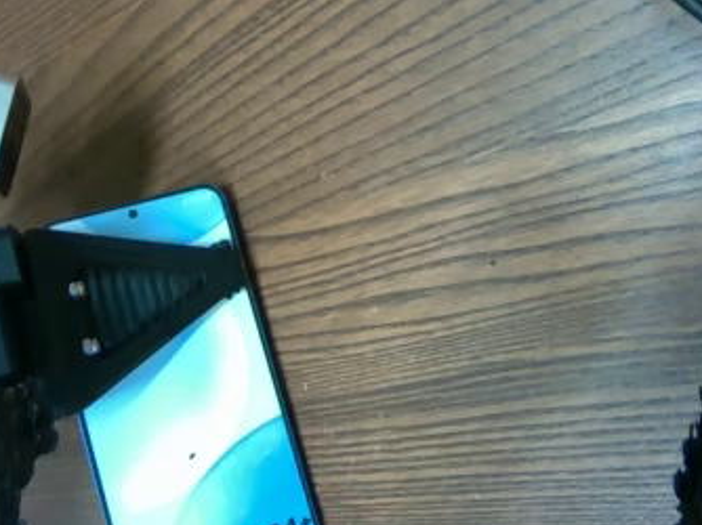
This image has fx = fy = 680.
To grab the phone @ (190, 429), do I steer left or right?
Left.
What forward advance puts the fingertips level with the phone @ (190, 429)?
13.5cm.
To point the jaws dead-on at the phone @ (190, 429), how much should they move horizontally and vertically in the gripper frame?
7.3cm left and 13.9cm down.
